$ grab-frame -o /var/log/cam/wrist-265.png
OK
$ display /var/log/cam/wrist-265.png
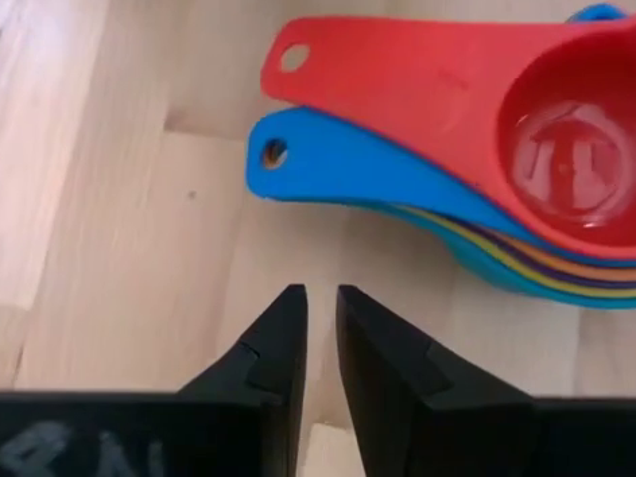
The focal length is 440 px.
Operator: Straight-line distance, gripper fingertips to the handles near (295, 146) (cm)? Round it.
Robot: about 5 cm
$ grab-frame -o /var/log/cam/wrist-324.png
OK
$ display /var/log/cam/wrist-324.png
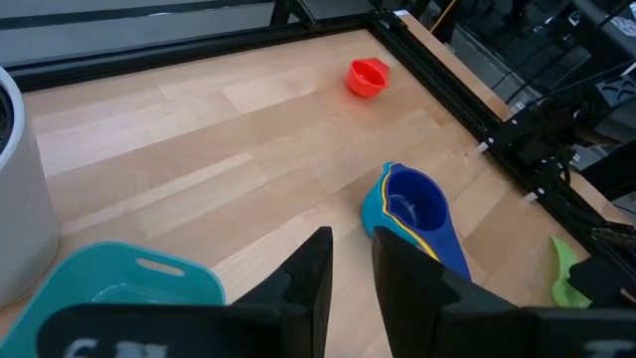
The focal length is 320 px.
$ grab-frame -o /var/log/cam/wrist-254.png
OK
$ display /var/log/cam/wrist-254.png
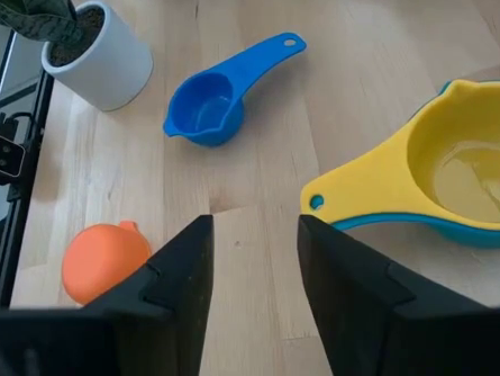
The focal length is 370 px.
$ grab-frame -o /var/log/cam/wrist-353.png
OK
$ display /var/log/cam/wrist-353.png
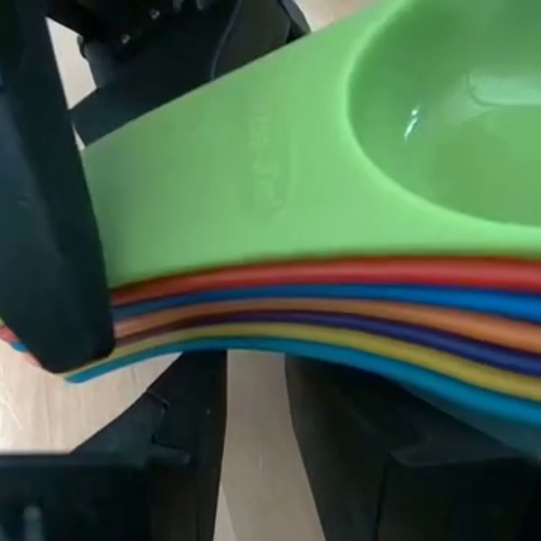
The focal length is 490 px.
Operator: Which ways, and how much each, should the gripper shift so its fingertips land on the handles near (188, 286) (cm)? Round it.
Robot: left by 1 cm, then up by 3 cm, then back by 3 cm
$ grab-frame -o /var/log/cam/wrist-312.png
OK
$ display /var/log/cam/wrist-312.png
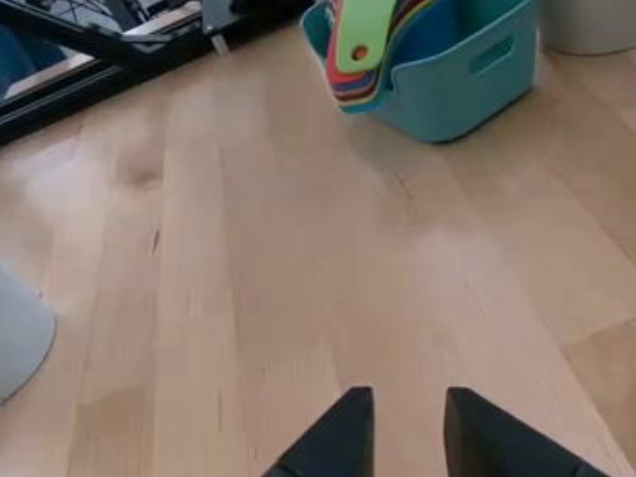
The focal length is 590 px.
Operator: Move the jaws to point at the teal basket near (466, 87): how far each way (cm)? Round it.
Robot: right by 5 cm, then up by 6 cm
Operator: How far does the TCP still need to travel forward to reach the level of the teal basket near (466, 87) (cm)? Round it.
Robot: about 26 cm
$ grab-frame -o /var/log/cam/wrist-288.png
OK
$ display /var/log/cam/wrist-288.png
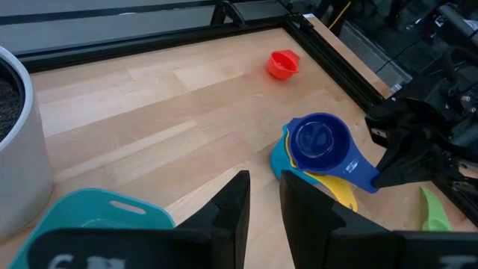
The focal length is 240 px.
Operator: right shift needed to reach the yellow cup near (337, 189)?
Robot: yes
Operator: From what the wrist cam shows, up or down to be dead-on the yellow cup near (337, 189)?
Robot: down
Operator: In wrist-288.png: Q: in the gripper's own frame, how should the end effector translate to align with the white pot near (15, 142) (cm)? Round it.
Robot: left by 15 cm, then up by 0 cm
